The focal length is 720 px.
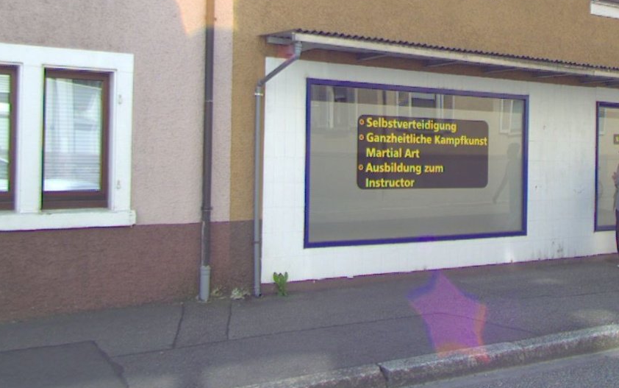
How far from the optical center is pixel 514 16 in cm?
897

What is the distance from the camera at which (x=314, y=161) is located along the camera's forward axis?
304 inches

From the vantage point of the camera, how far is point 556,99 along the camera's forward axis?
9365 mm

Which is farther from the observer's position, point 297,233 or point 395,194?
point 395,194

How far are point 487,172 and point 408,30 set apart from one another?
2193 millimetres

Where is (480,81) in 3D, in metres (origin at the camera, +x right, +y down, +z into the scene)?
(2.11, -1.33, 8.73)

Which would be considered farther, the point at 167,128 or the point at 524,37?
the point at 524,37

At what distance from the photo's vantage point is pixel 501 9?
8833mm

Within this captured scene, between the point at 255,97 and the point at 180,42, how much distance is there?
0.91 m

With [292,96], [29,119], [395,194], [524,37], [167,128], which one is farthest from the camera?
[524,37]

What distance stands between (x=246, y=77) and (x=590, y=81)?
5.12 meters

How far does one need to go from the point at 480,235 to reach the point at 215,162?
3.54 meters

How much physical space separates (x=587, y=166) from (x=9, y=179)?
719cm

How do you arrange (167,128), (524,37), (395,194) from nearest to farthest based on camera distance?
(167,128) → (395,194) → (524,37)

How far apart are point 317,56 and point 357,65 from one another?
506 mm

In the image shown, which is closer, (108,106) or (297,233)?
(108,106)

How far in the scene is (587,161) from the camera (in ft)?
31.9

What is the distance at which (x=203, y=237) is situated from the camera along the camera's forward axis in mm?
7050

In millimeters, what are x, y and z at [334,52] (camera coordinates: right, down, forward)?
(277, -1474, 7783)

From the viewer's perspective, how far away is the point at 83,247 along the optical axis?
665 cm

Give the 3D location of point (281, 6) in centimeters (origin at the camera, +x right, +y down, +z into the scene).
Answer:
(-28, -186, 743)

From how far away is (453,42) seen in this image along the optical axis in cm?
852

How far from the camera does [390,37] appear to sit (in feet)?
24.5
